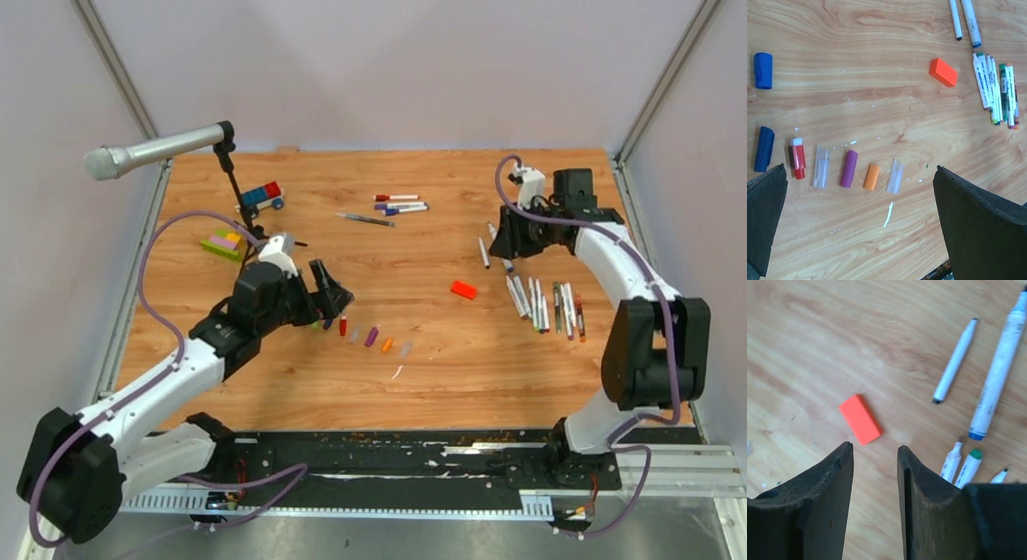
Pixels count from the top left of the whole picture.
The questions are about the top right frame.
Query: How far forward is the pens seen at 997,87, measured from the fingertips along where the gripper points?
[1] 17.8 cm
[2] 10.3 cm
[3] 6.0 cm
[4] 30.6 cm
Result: [4] 30.6 cm
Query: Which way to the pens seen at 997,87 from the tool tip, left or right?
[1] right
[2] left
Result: [1] right
